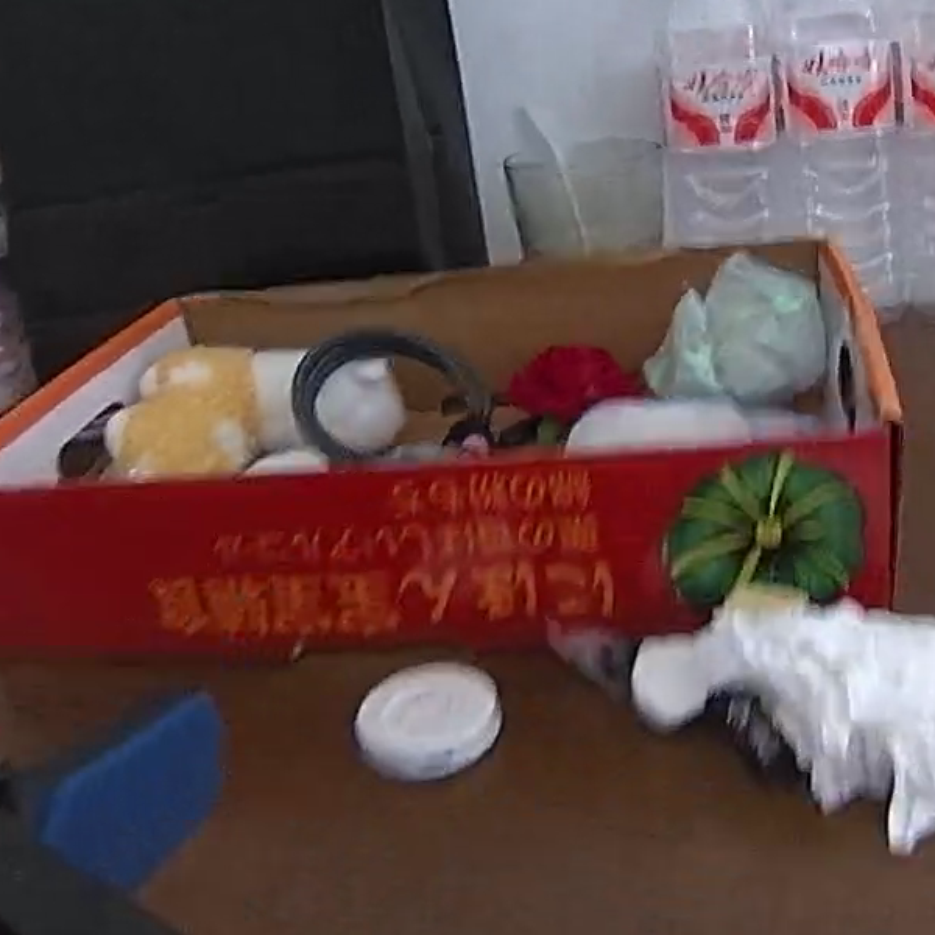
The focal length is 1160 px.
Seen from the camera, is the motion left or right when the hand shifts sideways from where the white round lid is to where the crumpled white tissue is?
right

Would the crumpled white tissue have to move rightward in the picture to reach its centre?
no

